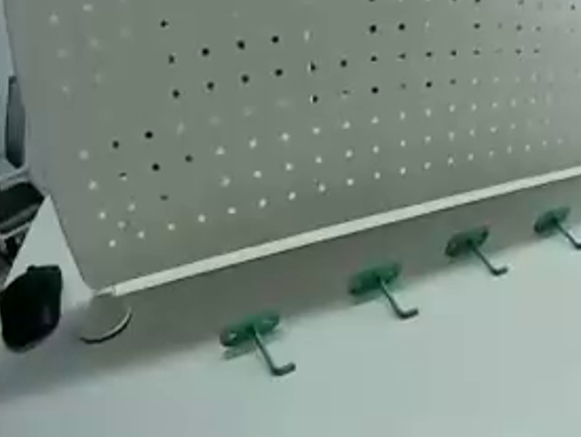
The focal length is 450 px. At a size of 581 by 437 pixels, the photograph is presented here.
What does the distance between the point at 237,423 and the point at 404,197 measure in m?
0.256

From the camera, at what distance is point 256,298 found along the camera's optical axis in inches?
13.46

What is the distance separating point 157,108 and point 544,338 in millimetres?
315

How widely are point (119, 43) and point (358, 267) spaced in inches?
9.95

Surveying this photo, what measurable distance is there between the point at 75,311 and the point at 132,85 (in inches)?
7.71

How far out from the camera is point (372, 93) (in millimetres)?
352

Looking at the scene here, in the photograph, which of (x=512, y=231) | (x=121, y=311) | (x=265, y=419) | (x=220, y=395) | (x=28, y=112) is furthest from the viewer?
(x=512, y=231)

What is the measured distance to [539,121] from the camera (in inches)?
16.18

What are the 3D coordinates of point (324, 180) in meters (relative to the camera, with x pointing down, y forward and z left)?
(-0.032, 0.375, -0.028)

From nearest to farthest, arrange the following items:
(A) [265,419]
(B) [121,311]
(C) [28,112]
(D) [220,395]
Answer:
(A) [265,419]
(D) [220,395]
(C) [28,112]
(B) [121,311]

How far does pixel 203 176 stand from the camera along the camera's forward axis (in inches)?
13.60

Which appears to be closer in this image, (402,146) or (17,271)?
(402,146)

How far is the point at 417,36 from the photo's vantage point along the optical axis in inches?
13.29

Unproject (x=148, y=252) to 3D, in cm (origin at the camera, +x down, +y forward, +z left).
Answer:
(2.6, 35.9, 11.9)

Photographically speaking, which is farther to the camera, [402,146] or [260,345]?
[402,146]

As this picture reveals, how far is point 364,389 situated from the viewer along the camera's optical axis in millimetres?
250

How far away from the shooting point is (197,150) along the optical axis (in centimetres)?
33.5

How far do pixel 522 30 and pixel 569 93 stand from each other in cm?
10.6

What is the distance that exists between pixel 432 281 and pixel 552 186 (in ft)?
0.761

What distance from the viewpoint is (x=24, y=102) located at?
0.278 metres

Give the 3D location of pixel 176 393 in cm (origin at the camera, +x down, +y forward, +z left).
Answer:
(11.0, 26.8, 7.7)

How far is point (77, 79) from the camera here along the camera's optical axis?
28.4 centimetres

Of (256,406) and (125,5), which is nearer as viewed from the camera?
(256,406)
